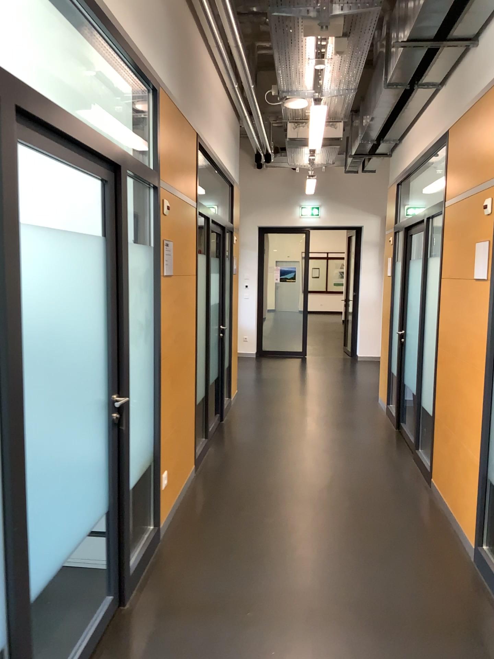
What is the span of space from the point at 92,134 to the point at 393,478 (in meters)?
3.38

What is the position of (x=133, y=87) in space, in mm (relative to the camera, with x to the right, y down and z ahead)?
(-593, -1241, 2883)

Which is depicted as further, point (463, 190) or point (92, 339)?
point (463, 190)

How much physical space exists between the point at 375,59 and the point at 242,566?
11.7ft

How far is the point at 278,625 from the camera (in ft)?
8.06

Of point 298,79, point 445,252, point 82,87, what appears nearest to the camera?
point 82,87

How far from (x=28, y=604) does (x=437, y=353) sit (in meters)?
2.97

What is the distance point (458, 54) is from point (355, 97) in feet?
4.84

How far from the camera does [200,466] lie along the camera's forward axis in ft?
14.5

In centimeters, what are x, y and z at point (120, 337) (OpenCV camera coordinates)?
(-60, 7, 260)

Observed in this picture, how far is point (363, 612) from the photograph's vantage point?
8.40ft

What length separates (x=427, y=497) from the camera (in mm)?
3848

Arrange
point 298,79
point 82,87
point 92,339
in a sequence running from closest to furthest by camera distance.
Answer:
point 92,339, point 82,87, point 298,79

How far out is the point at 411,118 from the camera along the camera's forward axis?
4.79 m

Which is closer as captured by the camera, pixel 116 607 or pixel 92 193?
pixel 116 607

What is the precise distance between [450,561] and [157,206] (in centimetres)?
258

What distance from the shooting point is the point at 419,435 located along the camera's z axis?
15.5 ft

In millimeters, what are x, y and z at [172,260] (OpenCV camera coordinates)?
(-476, -402, 3525)

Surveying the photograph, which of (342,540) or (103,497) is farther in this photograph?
(342,540)

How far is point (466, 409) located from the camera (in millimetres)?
3350

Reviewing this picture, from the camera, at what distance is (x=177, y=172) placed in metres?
3.58

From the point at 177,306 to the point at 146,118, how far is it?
1232mm

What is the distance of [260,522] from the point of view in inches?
136
